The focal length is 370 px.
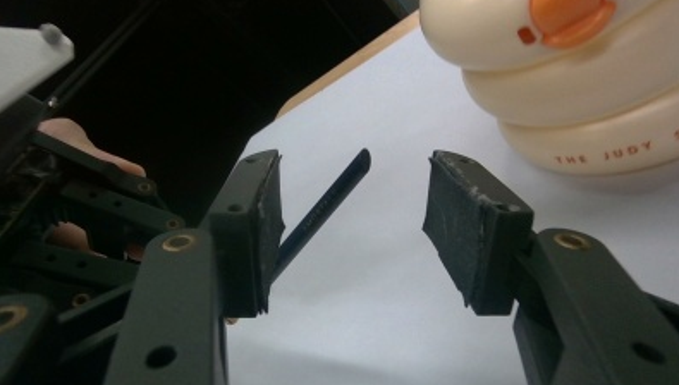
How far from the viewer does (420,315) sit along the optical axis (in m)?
0.186

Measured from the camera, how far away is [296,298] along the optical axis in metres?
0.275

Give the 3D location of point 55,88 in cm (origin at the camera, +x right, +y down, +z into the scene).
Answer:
(-78.3, -28.7, 101.1)

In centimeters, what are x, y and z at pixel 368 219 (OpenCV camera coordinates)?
(2.1, 1.9, 26.5)

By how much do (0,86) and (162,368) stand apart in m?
0.099

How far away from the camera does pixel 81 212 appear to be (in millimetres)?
147

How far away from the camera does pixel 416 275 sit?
0.202 metres

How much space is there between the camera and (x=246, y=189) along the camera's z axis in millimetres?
89

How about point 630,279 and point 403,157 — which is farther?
point 403,157

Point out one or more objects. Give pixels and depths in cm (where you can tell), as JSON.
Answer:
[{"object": "pot", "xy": [590, 91], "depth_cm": 12.2}, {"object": "pencil", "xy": [329, 208]}]

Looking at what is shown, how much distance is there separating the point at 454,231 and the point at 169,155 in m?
1.262

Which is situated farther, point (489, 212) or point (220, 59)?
point (220, 59)

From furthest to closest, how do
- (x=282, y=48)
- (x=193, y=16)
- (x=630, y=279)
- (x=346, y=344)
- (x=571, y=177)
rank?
(x=282, y=48)
(x=193, y=16)
(x=346, y=344)
(x=571, y=177)
(x=630, y=279)

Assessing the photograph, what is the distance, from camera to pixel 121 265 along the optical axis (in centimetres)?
14.1

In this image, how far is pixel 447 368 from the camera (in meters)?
0.160

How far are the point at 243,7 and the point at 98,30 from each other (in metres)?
0.497

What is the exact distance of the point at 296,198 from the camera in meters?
0.375

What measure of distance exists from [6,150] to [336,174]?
24.9cm
